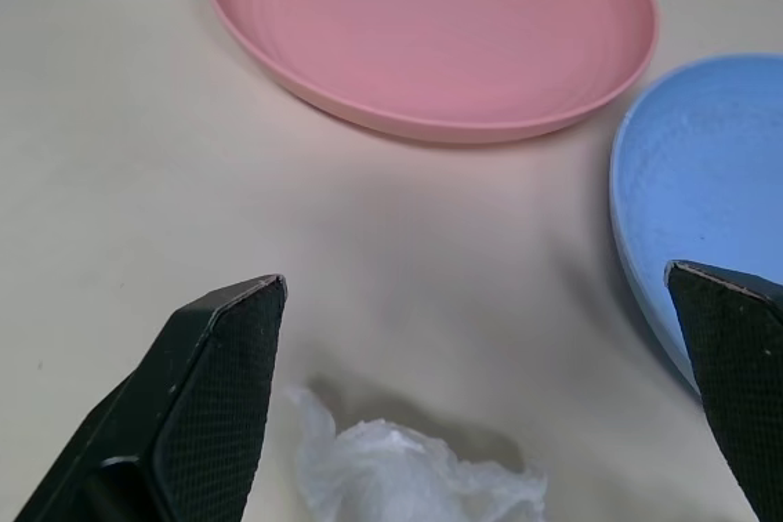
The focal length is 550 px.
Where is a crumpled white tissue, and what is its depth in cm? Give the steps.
Pixel: (417, 510)
Endpoints: (300, 489), (546, 489)
Size in pixels = 546 - 300 = 246 px
Real size: about 5.6 cm
Distance from the camera = focal length * real size / size in pixels = 550 * 5.6 / 246 = 12.5 cm
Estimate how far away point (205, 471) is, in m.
0.07
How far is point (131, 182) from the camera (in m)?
0.17
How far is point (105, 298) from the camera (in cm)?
15.3
